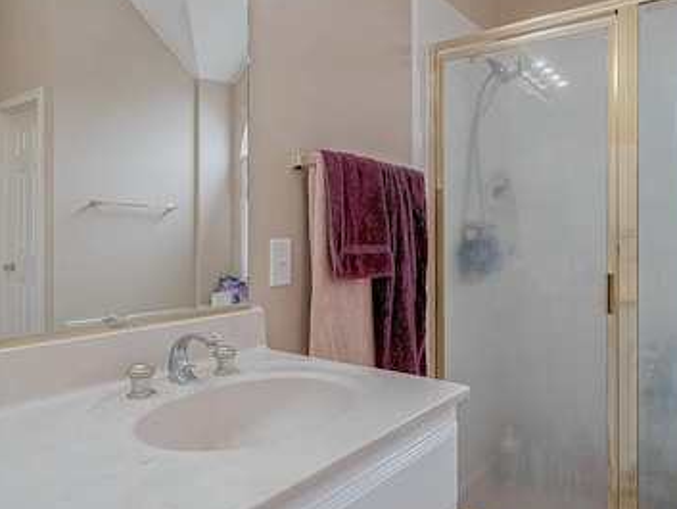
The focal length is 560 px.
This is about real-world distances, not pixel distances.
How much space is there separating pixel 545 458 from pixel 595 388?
310 millimetres

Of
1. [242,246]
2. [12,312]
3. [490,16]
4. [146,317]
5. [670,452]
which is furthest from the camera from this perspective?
[490,16]

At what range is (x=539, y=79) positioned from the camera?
188 centimetres

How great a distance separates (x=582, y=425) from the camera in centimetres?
183

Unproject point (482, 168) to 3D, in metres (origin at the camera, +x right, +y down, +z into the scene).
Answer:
(0.50, -0.31, 2.00)

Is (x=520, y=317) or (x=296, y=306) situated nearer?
(x=296, y=306)

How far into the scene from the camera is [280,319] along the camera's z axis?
4.68 feet

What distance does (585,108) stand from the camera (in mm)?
1786

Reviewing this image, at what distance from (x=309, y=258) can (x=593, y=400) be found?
3.36ft

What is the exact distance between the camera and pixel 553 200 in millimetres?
1868

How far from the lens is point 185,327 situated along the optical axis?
45.6 inches

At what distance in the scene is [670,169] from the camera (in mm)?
1617

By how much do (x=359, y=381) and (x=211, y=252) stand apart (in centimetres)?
45

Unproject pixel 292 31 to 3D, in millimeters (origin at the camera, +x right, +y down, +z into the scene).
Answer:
(-124, -587, 1435)

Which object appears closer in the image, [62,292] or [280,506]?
[280,506]

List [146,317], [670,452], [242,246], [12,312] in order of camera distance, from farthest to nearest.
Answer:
[670,452] > [242,246] > [146,317] > [12,312]

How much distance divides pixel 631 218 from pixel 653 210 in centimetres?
6

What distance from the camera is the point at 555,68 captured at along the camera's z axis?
184 centimetres

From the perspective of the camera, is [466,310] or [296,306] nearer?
[296,306]

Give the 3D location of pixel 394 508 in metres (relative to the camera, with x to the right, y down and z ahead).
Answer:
(0.08, 0.37, 0.83)

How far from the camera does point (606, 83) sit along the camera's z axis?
172 centimetres

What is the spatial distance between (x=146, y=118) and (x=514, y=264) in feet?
4.41

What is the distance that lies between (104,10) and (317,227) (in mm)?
685
